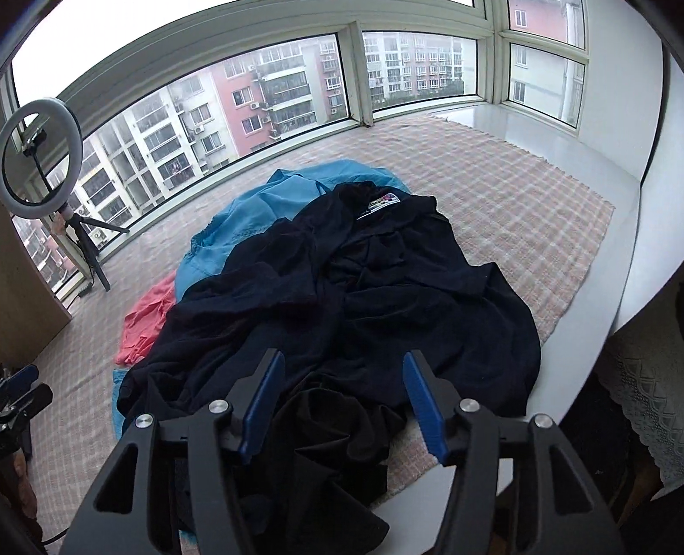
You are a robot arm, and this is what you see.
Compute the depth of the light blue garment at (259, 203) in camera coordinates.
Approximately 0.37m.

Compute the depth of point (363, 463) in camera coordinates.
Approximately 0.16m.

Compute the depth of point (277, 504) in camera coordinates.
Approximately 0.13m.

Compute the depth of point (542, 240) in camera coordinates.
Approximately 0.33m.

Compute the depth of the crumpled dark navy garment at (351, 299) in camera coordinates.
Approximately 0.26m.

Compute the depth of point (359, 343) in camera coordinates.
Approximately 0.25m.

